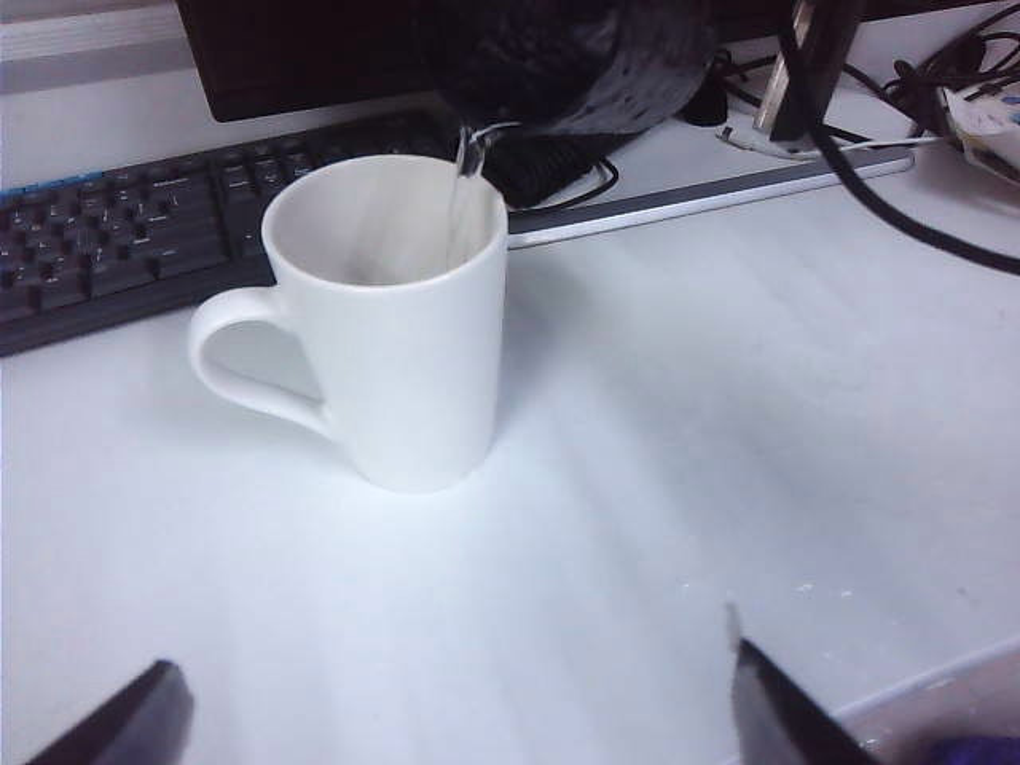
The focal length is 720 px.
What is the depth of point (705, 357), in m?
0.385
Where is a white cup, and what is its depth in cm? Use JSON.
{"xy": [399, 330], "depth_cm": 24.4}
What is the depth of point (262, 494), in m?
0.324
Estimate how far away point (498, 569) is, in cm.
30.0
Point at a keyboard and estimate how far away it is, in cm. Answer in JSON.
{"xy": [112, 247], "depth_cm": 40.3}
